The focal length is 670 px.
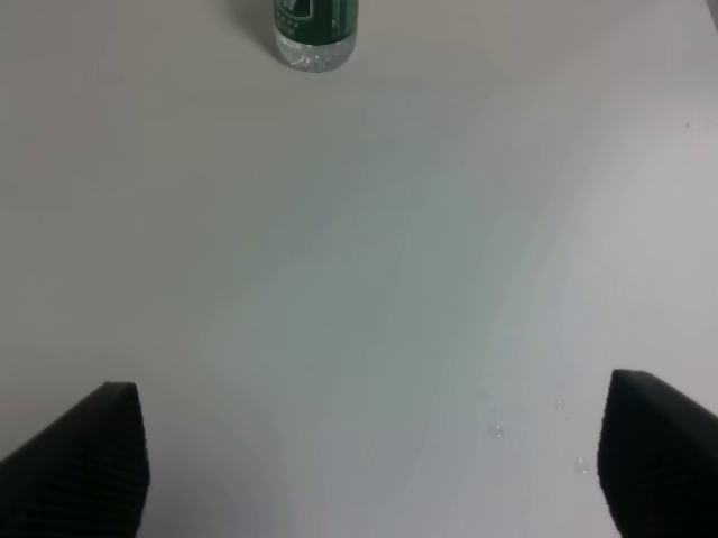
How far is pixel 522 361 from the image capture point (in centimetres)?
35.2

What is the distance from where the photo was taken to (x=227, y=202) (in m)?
0.410

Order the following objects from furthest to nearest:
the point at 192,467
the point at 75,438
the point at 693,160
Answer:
the point at 693,160
the point at 192,467
the point at 75,438

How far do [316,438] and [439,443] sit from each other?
5.9cm

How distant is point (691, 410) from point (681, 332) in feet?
0.952

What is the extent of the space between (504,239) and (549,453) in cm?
12.8

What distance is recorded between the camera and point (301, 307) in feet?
1.204

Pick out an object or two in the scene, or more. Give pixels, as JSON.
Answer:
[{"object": "drink bottle", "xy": [314, 28]}]

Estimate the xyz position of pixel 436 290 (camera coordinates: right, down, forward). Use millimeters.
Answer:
(45, 10, 375)

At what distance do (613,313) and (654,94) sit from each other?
18.6 cm

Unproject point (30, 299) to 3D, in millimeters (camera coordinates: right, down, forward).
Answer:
(-177, 14, 370)

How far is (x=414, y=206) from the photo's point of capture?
1.343 feet

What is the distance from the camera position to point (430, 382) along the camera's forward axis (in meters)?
0.343

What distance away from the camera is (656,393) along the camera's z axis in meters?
0.108

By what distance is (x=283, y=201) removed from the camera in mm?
411

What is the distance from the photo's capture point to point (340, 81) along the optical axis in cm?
47.7

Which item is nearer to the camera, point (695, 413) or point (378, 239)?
point (695, 413)
